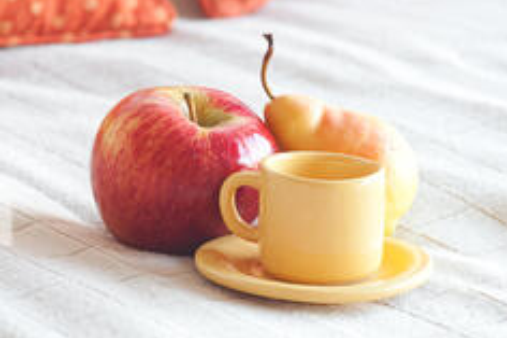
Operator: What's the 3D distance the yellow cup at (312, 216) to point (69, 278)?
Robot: 4.5 in
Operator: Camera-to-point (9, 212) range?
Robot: 41.4 in
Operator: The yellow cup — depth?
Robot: 37.9 in
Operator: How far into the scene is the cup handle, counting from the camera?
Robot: 39.0 in
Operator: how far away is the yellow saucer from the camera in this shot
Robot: 37.8 in
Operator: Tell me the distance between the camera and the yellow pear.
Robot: 40.7 in
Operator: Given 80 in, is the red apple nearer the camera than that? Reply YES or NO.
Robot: YES
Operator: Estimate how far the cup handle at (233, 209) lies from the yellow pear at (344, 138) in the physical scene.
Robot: 2.8 in
